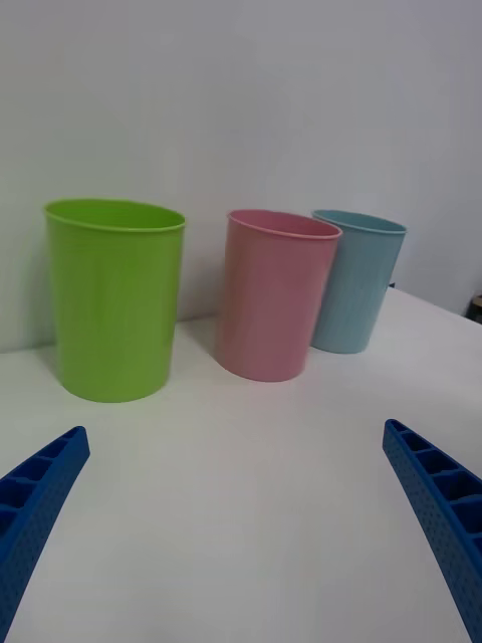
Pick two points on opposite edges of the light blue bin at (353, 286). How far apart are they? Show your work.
Real size ≈ 26.4 cm
Edges: (358, 353), (359, 213)
Apparent size = √((359 - 358)² + (353 - 213)²) = 140 px
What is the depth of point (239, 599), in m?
0.294
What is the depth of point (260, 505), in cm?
37.9
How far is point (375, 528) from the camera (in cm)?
36.4
